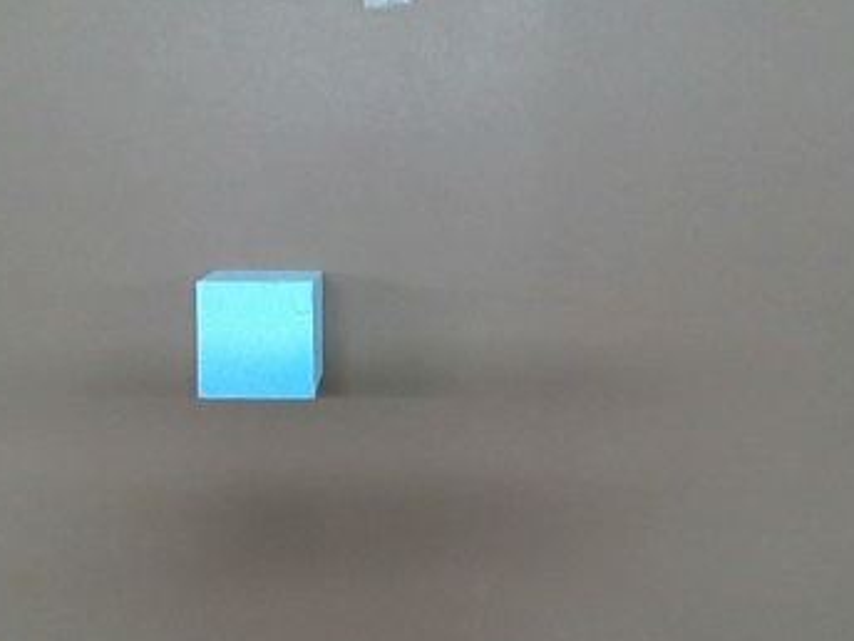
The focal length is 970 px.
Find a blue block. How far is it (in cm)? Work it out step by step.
Location: (256, 336)
Edge pixels: (259, 272), (259, 401)
Span in pixels = 401 - 272 = 129 px
Actual span ≈ 6.6 cm
Distance = focal length × actual span / span in pixels = 970 × 6.6 / 129 = 49.6 cm
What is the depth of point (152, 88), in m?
0.520
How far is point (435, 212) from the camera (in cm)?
52.9
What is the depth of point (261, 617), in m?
0.573
